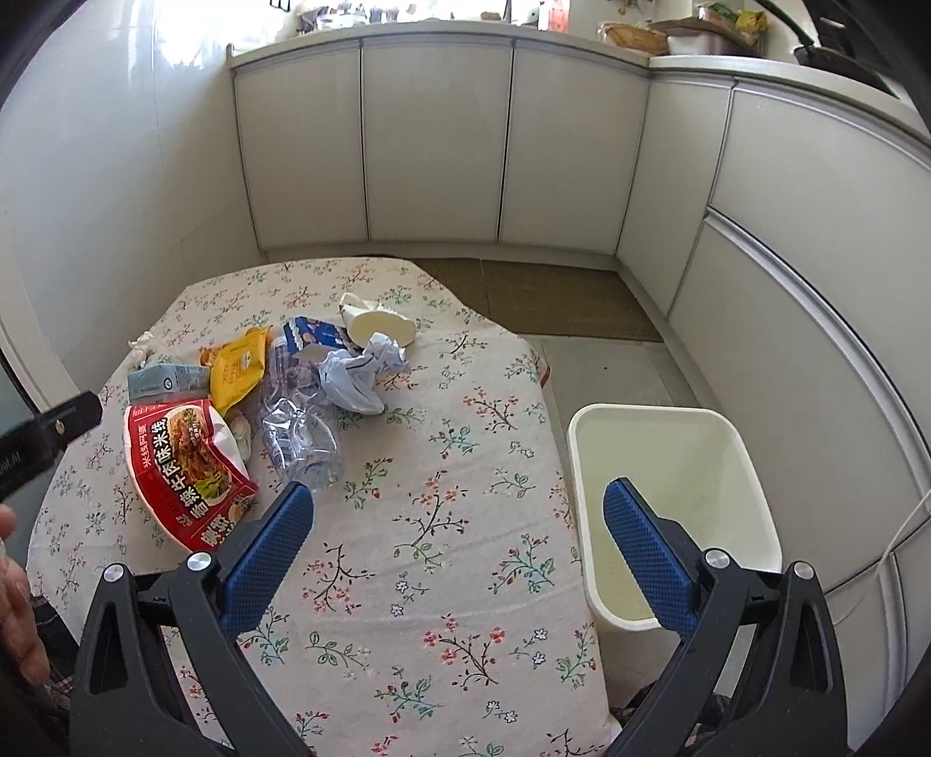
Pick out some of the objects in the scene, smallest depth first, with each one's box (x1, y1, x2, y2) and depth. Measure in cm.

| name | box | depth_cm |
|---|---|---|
| light blue box | [127, 363, 210, 405] | 22.5 |
| crumpled white paper | [225, 408, 252, 463] | 28.1 |
| clear plastic bottle | [260, 327, 340, 491] | 28.7 |
| crumpled white paper | [318, 332, 410, 415] | 28.9 |
| yellow snack wrapper | [210, 327, 269, 416] | 32.0 |
| white paper cup | [339, 292, 416, 348] | 34.6 |
| white plastic bin | [567, 404, 782, 706] | 37.9 |

